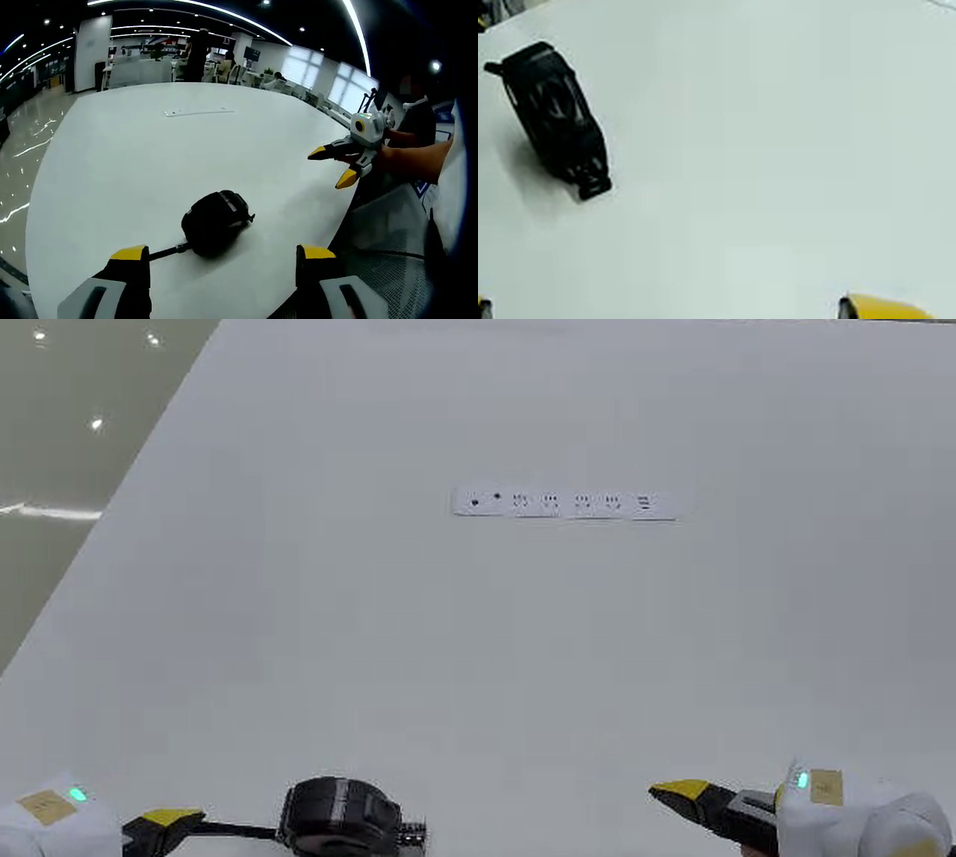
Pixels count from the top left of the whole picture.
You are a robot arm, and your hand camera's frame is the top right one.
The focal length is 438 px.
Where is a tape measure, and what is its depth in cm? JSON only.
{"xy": [555, 115], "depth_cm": 28.6}
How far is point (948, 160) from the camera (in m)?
0.250
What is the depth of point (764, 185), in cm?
27.1
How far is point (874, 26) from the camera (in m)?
0.414
